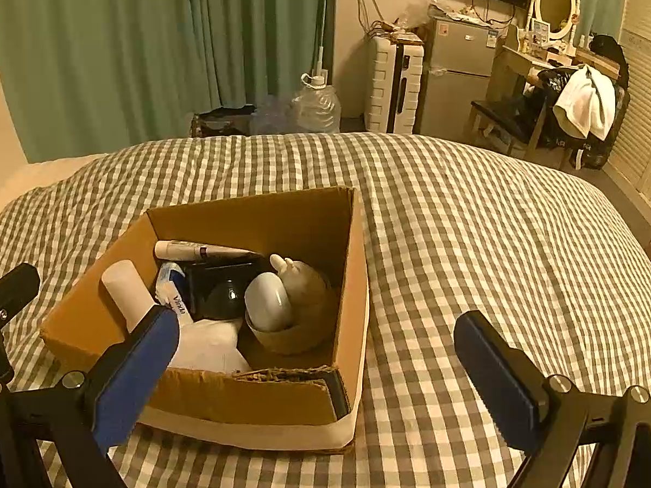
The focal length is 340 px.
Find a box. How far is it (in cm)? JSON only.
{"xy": [301, 401], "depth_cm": 14.7}
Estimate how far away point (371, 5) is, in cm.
177.2
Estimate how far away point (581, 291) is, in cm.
33.4
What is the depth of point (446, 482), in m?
0.155
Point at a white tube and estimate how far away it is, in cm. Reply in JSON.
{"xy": [120, 279], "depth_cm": 24.5}
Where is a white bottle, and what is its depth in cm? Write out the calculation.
Pixel: (316, 105)
Opposite edges: (292, 103), (340, 103)
Apparent size = 340 - 292 = 48 px
Actual size ≈ 24.4 cm
Distance = focal length × actual size / apparent size = 340 × 24.4 / 48 = 172.8 cm
